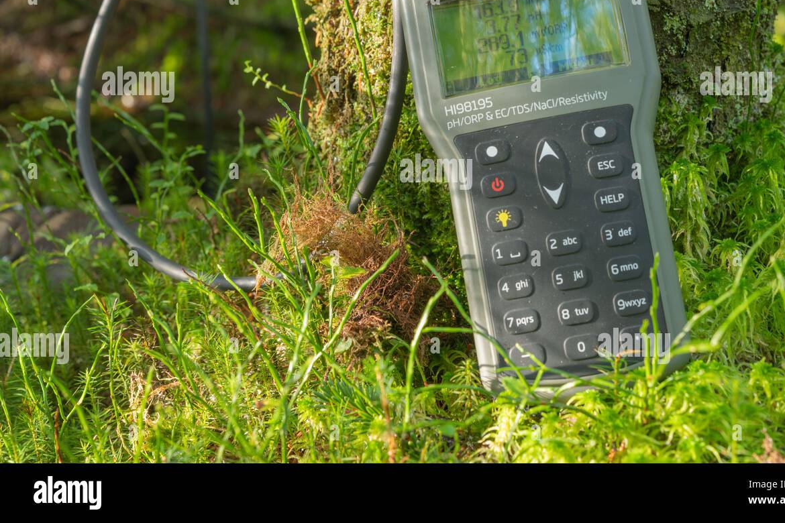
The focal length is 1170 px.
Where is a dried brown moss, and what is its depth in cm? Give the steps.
Location: (362, 254)
Edges: (294, 198), (416, 325)
Apparent size = sqrt((416 - 294)^2 + (325 - 198)^2) = 176 px
True size ≈ 7.2 cm
Depth = focal length * true size / apparent size = 1170 * 7.2 / 176 = 47.9 cm
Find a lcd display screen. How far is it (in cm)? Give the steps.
Location: (529, 31)
Edges: (436, 48), (619, 13)
Apparent size = sqrt((619 - 436)^2 + (48 - 13)^2) = 186 px
True size ≈ 7.3 cm
Depth = focal length * true size / apparent size = 1170 * 7.3 / 186 = 45.9 cm
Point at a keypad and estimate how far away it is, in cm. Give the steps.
Location: (561, 237)
Edges: (551, 119), (575, 372)
Apparent size = sqrt((575 - 551)^2 + (372 - 119)^2) = 254 px
True size ≈ 9.7 cm
Depth = focal length * true size / apparent size = 1170 * 9.7 / 254 = 44.7 cm
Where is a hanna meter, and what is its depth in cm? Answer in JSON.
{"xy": [545, 138], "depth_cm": 45.3}
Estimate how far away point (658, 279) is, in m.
0.440
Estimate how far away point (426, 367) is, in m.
0.478
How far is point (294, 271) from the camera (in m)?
0.469
